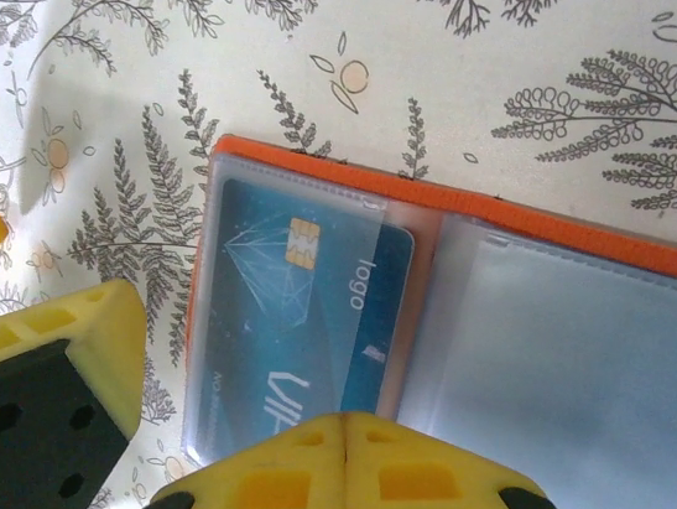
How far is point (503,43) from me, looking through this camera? The picture puts point (503,43) at a depth of 9 cm.
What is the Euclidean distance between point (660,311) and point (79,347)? Point (79,347) lies at a distance from point (660,311) of about 12 cm.
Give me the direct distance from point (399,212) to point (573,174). Straight-line distance, point (399,212) to point (573,174): 4 cm.
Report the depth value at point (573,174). Relative to the camera, point (573,174) sits at a depth of 9 cm.
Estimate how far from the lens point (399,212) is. The estimated depth of point (399,212) from the camera is 11 cm.
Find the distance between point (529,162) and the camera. Seen from the camera, point (529,162) lies at a depth of 10 cm.
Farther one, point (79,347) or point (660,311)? Looking at point (79,347) and point (660,311), the one further back is point (79,347).
